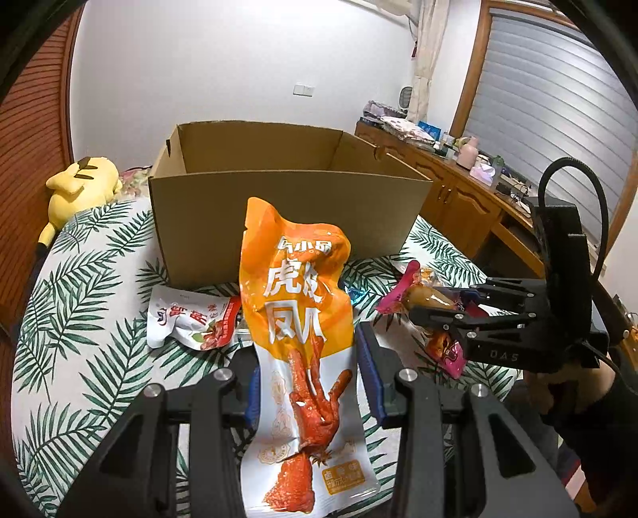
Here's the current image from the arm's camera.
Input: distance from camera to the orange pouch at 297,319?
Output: The orange pouch at 297,319 sits 0.108 m from the camera.
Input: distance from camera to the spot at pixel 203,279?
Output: The spot at pixel 203,279 sits 0.227 m from the camera.
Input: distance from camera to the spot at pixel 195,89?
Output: The spot at pixel 195,89 sits 1.289 m from the camera.
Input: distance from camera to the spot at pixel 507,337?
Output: The spot at pixel 507,337 sits 0.121 m from the camera.
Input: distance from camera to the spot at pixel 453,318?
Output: The spot at pixel 453,318 sits 0.163 m from the camera.
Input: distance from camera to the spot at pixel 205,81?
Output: The spot at pixel 205,81 sits 1.282 m from the camera.
